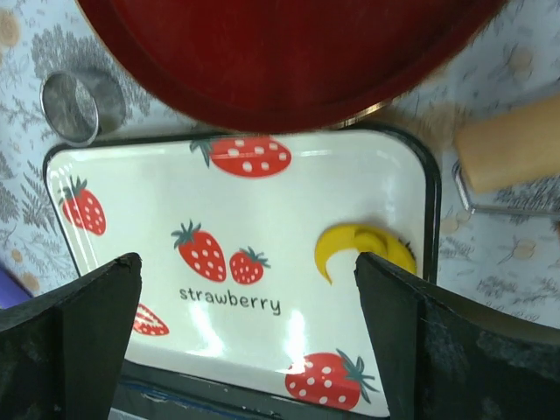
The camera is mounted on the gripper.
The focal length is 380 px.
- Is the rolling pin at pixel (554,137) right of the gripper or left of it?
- Right for the rolling pin at pixel (554,137).
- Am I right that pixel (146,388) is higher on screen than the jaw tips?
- No.
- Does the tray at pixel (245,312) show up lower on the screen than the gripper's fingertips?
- Yes.
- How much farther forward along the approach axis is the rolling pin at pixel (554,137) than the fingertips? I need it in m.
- 0.064 m forward.
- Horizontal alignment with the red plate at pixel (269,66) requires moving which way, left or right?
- From what I can see, right.
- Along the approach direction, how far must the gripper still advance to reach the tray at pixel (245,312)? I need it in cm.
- Close to 7.7 cm.
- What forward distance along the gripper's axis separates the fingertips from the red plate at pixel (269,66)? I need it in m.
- 0.158 m ahead.
